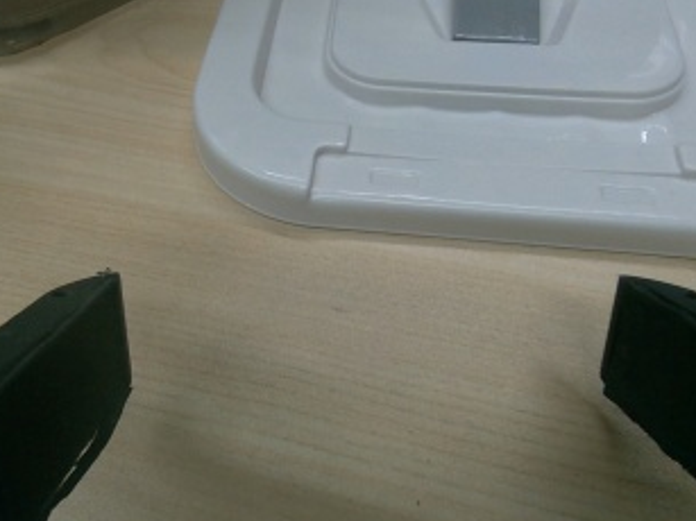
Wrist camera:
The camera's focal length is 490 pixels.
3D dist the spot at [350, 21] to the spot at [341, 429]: 12 centimetres
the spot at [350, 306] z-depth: 11 centimetres
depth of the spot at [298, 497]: 9 centimetres
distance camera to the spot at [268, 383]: 10 centimetres
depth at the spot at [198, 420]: 10 centimetres
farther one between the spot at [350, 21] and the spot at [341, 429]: the spot at [350, 21]
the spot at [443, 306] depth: 11 centimetres
